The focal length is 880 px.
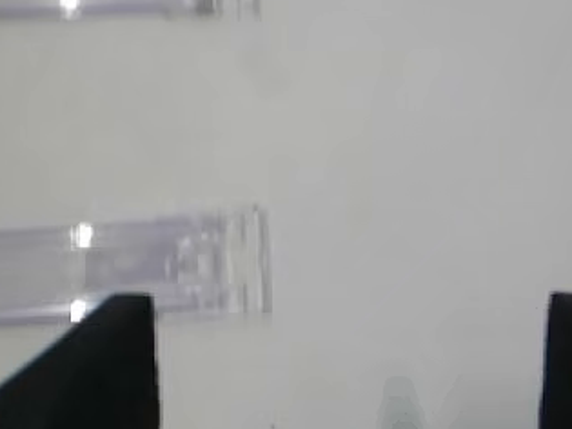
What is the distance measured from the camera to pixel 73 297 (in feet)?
1.020

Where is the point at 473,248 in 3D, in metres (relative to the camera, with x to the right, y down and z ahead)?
(0.066, 0.012, 0.311)

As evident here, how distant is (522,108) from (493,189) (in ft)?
0.121

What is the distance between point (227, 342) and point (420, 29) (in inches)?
5.65

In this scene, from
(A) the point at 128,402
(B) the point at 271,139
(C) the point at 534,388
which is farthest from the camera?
(B) the point at 271,139

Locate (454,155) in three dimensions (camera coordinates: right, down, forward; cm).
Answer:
(6.3, -2.2, 32.4)

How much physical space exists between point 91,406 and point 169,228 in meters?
0.222

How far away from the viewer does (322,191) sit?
0.321m

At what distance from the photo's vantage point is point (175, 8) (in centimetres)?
35.4

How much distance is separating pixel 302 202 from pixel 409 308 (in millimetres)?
54

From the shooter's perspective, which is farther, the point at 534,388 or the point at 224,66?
the point at 224,66

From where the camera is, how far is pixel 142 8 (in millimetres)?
355

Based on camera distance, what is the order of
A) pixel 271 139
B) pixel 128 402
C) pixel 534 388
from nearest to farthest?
pixel 128 402 → pixel 534 388 → pixel 271 139

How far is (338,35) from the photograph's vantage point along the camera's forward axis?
346 millimetres

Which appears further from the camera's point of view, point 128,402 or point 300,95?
point 300,95

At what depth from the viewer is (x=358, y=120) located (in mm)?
331

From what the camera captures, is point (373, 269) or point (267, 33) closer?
point (373, 269)

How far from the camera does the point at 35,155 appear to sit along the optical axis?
0.332 metres

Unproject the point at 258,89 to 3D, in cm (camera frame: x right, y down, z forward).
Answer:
(-1.0, -4.8, 33.8)

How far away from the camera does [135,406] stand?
11.3 centimetres

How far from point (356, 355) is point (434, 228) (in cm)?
5.3

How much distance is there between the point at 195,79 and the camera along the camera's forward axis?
0.341 meters

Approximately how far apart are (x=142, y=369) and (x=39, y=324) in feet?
0.669
